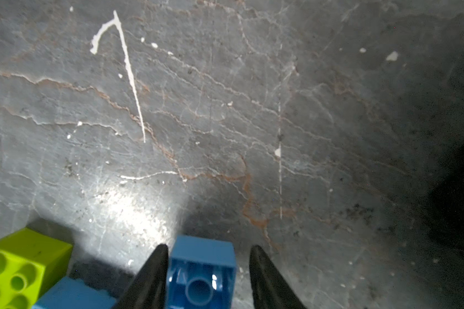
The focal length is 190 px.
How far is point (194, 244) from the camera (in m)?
0.10
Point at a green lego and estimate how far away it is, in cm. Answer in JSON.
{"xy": [19, 265], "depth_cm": 9.3}
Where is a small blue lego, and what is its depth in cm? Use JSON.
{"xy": [199, 268], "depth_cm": 8.5}
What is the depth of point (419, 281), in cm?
10.7
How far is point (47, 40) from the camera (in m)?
0.11
